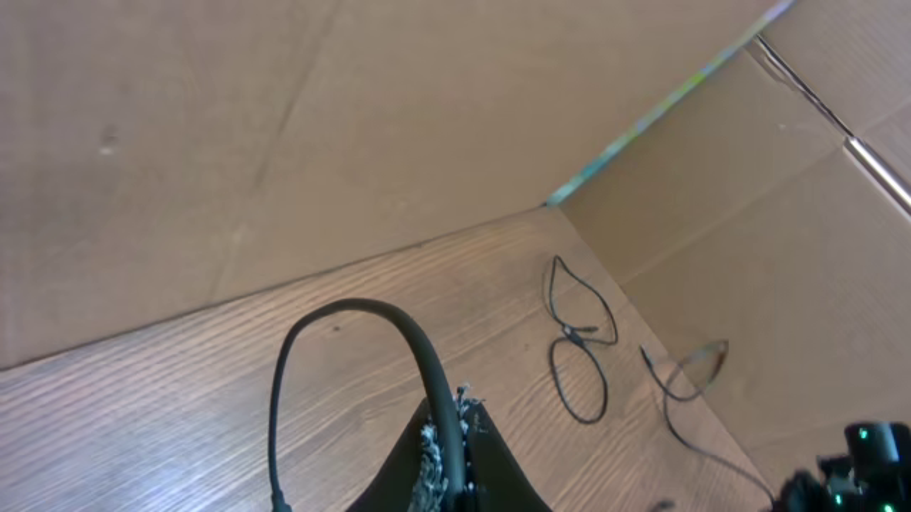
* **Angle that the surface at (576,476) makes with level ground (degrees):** 0°
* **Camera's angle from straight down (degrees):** 51°
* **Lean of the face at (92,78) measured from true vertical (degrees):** 1°
